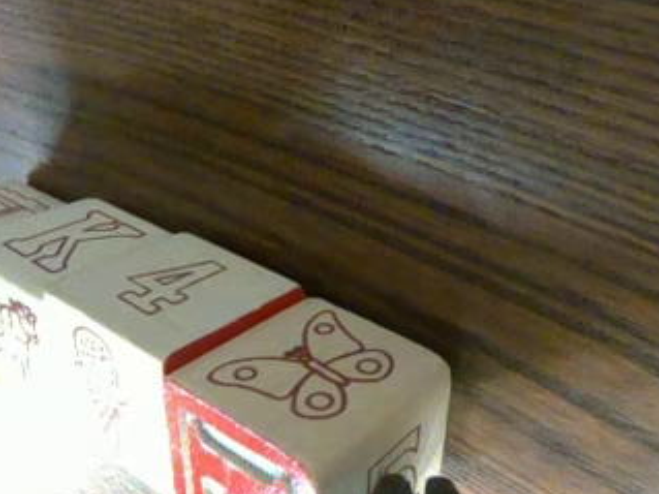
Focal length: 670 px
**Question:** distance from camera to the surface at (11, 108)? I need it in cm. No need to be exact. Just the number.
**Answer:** 16

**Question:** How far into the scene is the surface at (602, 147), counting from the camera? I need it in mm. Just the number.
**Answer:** 79

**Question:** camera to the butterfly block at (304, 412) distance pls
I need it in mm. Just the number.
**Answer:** 91

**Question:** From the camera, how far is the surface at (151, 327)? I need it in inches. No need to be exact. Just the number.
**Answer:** 4

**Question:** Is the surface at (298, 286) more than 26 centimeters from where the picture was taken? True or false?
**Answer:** false

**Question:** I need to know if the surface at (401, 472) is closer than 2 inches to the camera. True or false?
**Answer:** false

